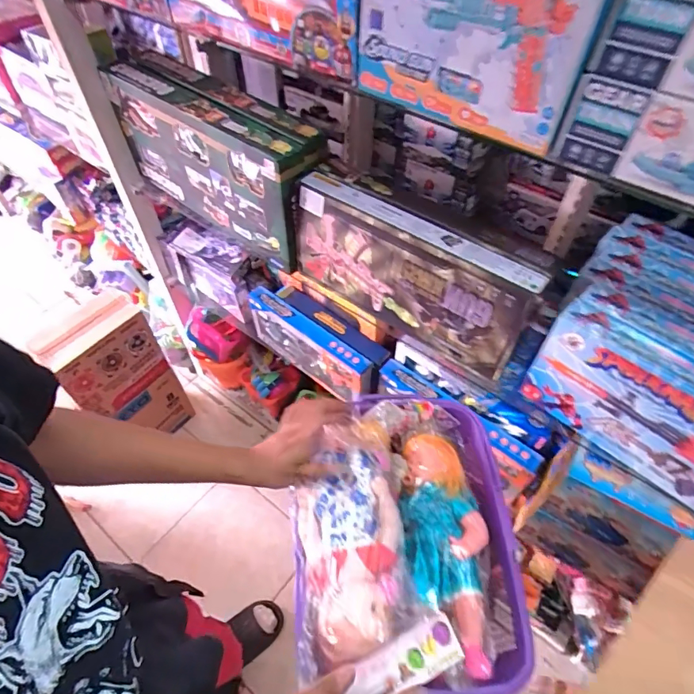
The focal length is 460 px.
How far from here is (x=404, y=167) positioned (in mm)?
1027

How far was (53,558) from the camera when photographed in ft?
1.035

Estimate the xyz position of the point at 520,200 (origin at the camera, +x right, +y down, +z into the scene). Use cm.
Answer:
(35.0, -29.4, 92.5)

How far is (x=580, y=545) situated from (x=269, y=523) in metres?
0.959

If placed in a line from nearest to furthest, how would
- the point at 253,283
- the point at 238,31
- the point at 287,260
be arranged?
the point at 238,31 < the point at 287,260 < the point at 253,283

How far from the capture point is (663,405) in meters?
0.589

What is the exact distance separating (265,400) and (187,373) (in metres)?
0.411

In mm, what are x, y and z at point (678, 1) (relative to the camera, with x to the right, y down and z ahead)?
(253, -264, 351)

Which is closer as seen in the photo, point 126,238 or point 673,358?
point 673,358

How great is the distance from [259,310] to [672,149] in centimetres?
86.7

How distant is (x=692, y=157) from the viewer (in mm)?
398

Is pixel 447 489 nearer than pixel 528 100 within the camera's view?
No

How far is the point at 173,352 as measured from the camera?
1680 mm

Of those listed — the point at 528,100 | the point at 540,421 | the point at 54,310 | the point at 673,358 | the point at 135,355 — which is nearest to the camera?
the point at 528,100

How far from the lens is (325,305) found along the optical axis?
1.093 m

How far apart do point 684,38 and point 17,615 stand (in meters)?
0.618

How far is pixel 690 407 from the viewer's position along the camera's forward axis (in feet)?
1.845

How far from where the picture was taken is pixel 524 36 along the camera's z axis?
41.8 centimetres

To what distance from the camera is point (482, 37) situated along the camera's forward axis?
0.445m

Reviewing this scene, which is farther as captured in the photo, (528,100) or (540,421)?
(540,421)

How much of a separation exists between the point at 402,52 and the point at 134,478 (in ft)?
1.893

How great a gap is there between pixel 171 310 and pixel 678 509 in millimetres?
1495

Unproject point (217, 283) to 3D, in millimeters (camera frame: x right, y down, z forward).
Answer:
(-343, -169, 1217)
